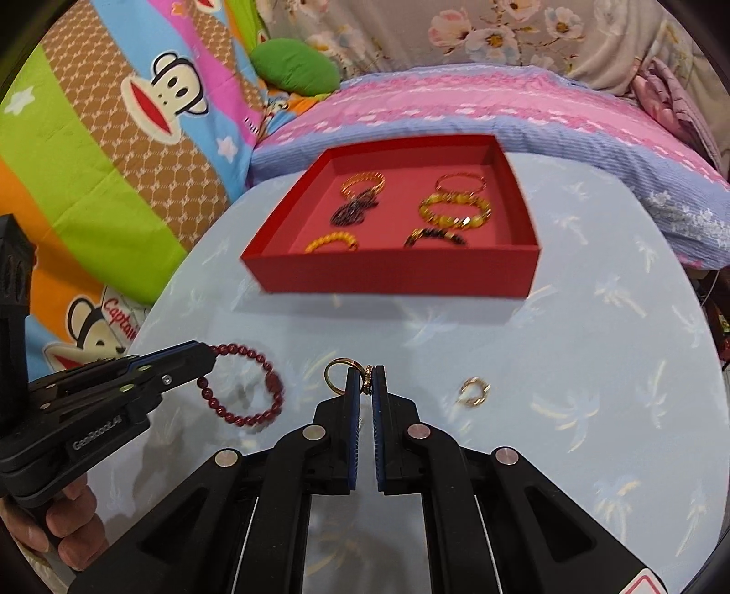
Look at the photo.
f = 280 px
Is the spot at pixel x=173, y=167 more in the foreground than the spot at pixel x=266, y=264? (yes/no)
no

What is the depth value of the spot at pixel x=252, y=251 in centimetres?
approx. 24.4 cm

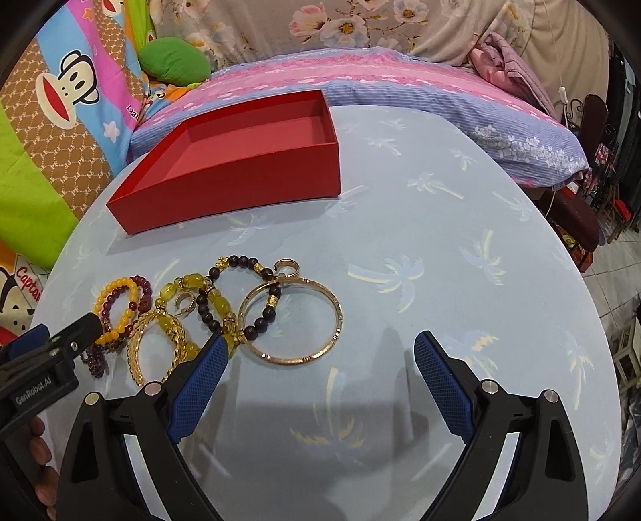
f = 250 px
Is the spot at pixel x=202, y=420 more in the foreground than the spot at pixel x=279, y=152? (yes/no)
yes

What is the depth value of the spot at pixel x=313, y=385 in centimetres?
approx. 12.1 cm

